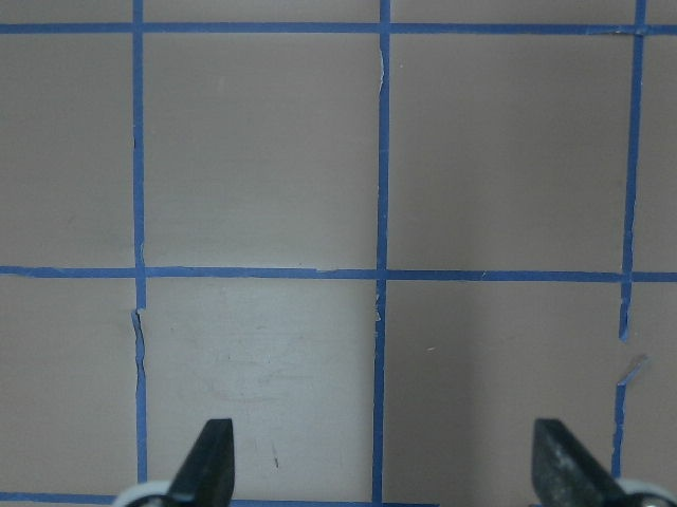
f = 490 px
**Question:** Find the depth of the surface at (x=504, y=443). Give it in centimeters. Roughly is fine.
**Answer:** around 50 cm

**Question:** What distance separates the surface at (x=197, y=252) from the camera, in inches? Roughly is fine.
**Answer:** around 19 in

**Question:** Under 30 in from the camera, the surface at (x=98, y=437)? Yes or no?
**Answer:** yes

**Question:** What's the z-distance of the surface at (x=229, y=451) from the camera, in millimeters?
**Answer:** around 141 mm

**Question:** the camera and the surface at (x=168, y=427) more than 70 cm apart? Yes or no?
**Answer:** no

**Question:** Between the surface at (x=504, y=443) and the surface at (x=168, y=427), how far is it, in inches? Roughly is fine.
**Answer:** around 13 in

